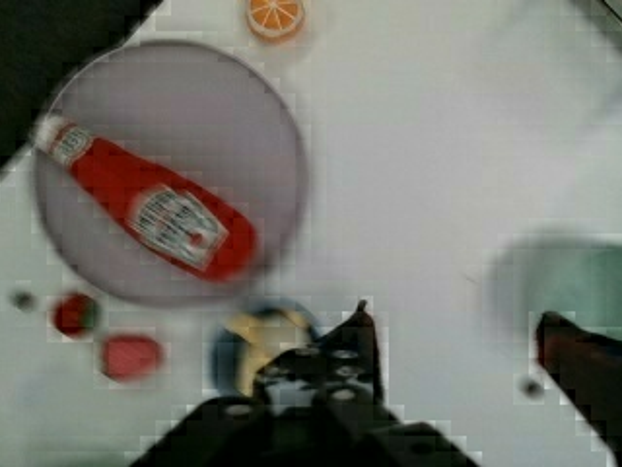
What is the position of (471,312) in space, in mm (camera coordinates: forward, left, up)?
(578, -156, -77)

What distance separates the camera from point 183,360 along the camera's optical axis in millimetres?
588

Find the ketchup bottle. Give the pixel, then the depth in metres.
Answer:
(150, 209), 0.529 metres

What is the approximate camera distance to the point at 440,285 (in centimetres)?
57.9

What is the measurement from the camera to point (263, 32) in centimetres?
55.3

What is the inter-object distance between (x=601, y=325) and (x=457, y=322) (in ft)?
0.45

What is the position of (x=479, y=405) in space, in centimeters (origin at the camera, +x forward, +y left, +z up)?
(57.8, -16.3, -16.7)

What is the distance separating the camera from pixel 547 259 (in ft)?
1.88

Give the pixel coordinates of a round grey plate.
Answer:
[214, 107]

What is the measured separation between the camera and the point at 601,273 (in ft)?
1.87

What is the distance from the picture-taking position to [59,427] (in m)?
0.59

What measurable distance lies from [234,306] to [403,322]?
0.538 ft

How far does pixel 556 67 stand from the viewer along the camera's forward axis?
57.0cm

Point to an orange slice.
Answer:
(275, 16)

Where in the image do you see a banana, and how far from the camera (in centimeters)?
[257,345], 54.7 centimeters

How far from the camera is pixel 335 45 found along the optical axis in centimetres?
57.6

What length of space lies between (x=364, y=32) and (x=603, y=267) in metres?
0.32

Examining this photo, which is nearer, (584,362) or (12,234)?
(584,362)

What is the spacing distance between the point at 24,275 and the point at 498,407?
0.47 m

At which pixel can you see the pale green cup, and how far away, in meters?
[593,287], 0.570 meters

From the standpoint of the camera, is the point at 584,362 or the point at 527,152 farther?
the point at 527,152
